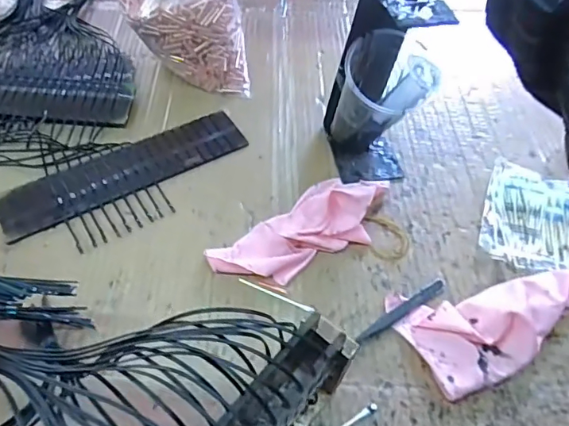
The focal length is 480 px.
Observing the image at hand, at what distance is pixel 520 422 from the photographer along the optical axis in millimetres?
397

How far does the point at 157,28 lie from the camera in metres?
0.513

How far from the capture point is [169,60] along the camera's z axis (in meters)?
0.554

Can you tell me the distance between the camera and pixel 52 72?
22.83 inches

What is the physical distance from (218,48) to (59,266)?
302 millimetres

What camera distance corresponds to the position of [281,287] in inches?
17.56

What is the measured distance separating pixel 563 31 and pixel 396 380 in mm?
286

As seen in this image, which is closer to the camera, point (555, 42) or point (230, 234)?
point (555, 42)

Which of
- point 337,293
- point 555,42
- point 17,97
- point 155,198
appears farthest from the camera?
point 17,97

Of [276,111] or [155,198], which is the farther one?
[276,111]

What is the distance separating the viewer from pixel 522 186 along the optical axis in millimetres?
515

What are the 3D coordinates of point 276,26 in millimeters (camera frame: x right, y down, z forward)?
(-11, -279, 698)

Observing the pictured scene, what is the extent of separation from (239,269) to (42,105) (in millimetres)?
324

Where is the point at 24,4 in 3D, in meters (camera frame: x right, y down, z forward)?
(-0.391, -0.314, 0.676)

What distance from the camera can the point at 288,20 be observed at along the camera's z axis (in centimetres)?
70.8

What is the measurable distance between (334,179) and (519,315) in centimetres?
21.3

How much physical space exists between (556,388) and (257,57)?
0.500 metres

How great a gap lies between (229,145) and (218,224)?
0.344 ft

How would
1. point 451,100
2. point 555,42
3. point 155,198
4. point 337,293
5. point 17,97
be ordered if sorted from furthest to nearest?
point 451,100 → point 17,97 → point 155,198 → point 337,293 → point 555,42

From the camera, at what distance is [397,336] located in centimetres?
42.7

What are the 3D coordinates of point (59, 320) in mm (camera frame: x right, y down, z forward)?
(-188, 90, 393)

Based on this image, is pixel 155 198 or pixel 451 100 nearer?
pixel 155 198

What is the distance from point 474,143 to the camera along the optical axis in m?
0.573
